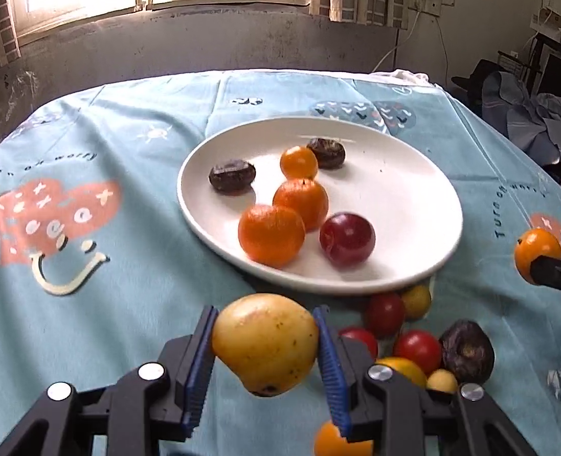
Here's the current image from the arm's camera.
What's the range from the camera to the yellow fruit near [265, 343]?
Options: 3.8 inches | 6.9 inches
3.8 inches
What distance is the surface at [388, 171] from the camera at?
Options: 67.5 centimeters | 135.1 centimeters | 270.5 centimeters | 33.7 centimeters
33.7 centimeters
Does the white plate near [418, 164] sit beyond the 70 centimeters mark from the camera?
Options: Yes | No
No
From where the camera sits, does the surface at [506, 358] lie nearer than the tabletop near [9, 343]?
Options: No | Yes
No
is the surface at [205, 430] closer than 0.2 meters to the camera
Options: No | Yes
Yes
